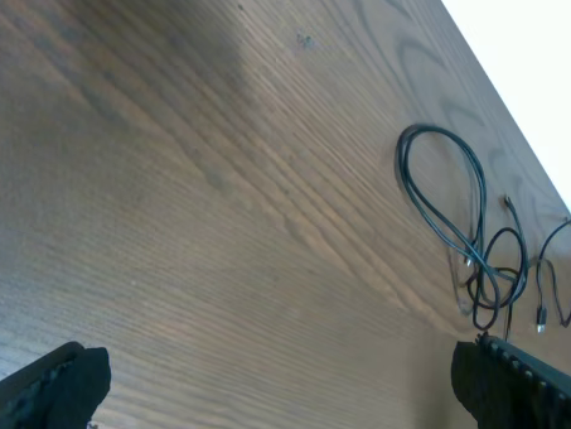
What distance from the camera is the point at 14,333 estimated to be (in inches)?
8.66

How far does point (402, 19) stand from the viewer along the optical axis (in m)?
0.441

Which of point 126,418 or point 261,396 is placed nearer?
point 126,418

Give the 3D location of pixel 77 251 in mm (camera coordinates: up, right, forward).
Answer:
(-22, -123, 240)

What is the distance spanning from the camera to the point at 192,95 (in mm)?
285

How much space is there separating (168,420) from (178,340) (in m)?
0.055

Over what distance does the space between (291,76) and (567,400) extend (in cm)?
31.6

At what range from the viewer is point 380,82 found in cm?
41.8

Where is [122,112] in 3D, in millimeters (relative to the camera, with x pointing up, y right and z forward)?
(64, -102, 255)

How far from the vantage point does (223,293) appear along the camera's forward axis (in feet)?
1.001

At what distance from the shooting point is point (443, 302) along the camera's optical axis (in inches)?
19.88

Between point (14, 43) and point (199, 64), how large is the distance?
0.369 ft

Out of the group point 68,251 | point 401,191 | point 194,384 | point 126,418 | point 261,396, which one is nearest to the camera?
point 68,251

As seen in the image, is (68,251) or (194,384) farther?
(194,384)

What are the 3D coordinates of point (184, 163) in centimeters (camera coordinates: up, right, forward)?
(3.5, -7.0, 28.3)

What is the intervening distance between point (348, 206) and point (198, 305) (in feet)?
0.568

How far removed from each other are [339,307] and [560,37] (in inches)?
16.24

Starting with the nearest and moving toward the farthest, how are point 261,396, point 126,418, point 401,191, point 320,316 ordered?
point 126,418 → point 261,396 → point 320,316 → point 401,191

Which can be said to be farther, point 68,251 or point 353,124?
point 353,124

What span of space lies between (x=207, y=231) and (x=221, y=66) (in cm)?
12.2

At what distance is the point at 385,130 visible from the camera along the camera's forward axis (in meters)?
0.425

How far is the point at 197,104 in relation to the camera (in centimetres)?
28.8

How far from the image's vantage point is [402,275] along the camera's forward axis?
449 millimetres
